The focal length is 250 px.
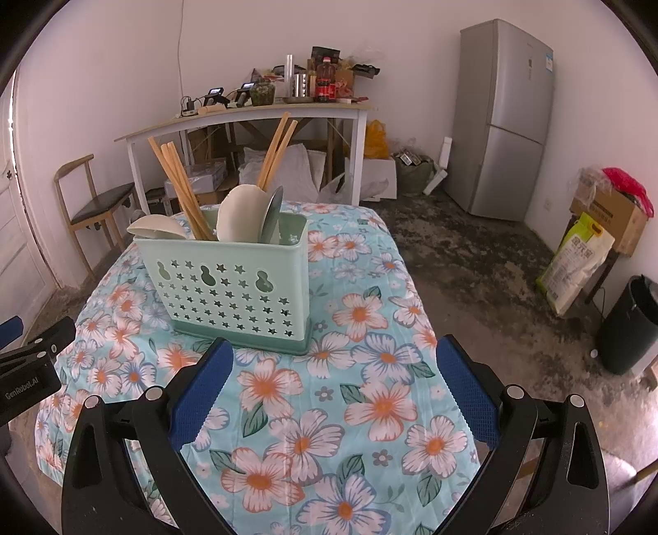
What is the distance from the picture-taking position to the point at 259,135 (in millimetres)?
1631

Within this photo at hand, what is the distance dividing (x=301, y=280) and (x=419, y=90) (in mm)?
2174

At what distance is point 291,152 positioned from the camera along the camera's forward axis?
1.360 meters

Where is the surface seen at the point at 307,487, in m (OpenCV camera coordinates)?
(-0.024, 0.182, 0.153)

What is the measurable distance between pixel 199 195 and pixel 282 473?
129.5 cm

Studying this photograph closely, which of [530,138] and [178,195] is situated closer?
[178,195]

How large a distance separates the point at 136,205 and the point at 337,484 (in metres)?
1.730

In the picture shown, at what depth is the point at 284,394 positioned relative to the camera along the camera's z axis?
226 mm

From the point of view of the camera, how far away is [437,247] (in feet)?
4.492

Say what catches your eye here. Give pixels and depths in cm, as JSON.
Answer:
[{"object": "counter", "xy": [370, 411], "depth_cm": 21.5}, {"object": "pale green holder", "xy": [230, 284], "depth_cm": 21.8}, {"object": "metal spoon", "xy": [271, 217], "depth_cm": 20.8}]

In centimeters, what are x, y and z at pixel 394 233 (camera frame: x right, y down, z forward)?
(34.2, -21.8, 145.6)

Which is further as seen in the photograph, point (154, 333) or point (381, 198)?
point (381, 198)

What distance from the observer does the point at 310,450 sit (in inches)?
7.17

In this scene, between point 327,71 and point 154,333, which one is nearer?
point 154,333

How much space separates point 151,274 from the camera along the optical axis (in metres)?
0.224

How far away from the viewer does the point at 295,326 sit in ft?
0.809

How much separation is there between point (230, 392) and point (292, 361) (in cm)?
7.6

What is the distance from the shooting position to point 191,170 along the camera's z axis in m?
1.152
